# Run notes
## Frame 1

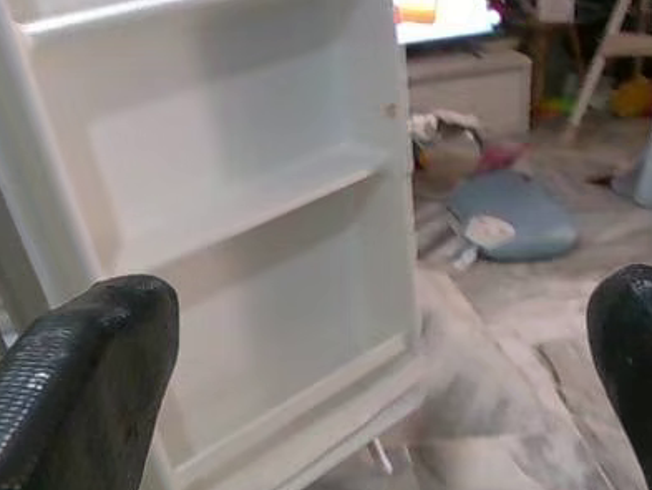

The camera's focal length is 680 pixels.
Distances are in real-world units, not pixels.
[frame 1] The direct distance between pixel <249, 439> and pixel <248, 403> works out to 4.8 cm.
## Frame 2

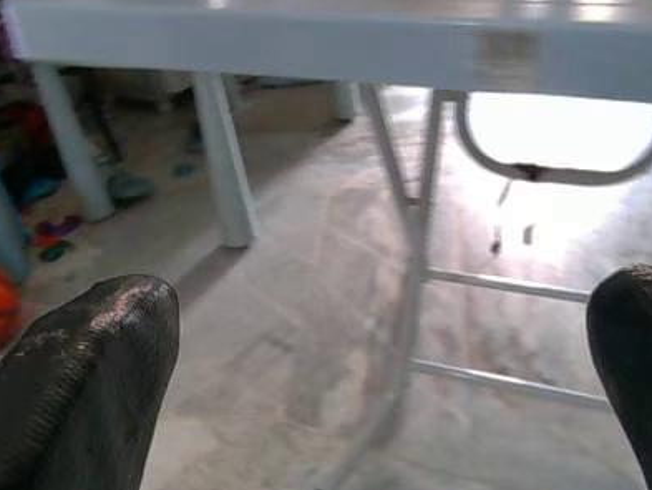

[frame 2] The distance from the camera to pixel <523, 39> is 36.6 cm.
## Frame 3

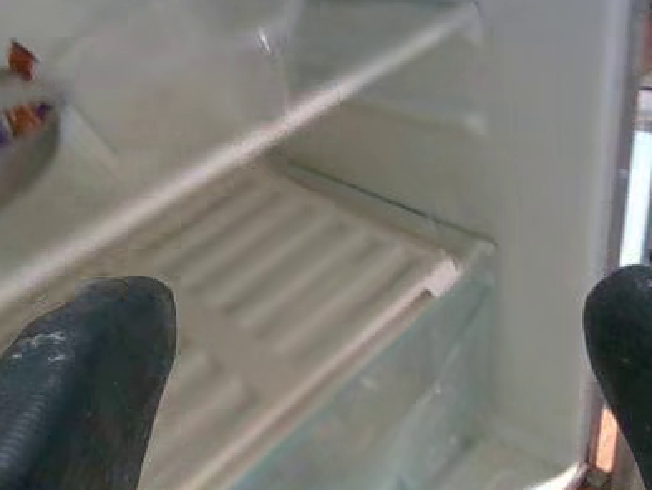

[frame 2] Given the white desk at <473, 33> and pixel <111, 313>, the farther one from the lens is the white desk at <473, 33>.
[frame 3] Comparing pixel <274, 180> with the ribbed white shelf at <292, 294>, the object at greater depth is pixel <274, 180>.
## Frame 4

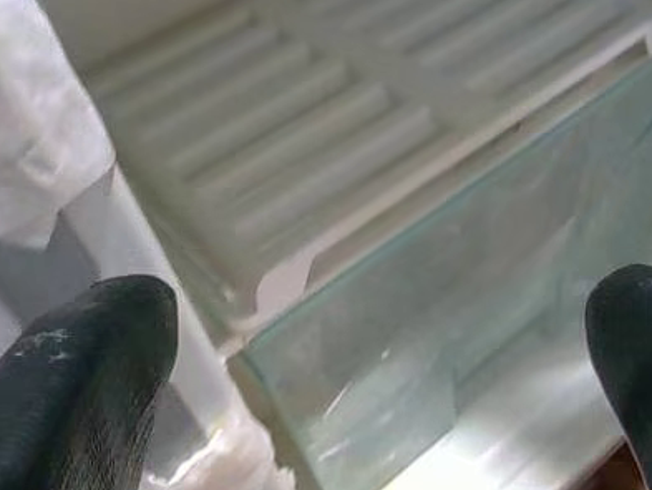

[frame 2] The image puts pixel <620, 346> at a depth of 9.3 cm.
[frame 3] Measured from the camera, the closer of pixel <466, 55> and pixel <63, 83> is pixel <63, 83>.
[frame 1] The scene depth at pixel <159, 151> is 63.0 cm.
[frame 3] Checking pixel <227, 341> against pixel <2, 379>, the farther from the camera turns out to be pixel <227, 341>.
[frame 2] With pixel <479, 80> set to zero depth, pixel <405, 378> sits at 68.9 cm.
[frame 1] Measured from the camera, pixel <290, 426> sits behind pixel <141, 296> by 72.2 cm.
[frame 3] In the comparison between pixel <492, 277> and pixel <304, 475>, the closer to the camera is pixel <304, 475>.
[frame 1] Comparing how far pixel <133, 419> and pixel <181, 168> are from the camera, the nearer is pixel <133, 419>.
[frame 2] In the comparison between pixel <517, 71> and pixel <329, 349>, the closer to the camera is pixel <517, 71>.
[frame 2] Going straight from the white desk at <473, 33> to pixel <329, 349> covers 91.9 cm.
